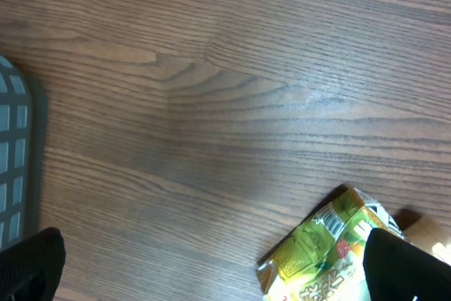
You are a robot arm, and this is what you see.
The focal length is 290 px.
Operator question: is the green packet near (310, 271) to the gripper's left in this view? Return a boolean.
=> false
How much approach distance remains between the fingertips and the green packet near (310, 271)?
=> The forward distance from the fingertips along the approach axis to the green packet near (310, 271) is 4.3 in.
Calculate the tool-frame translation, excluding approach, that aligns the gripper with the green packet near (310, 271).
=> To center the green packet near (310, 271) on the tool axis, the gripper moves 3.6 in right and 5.7 in down.
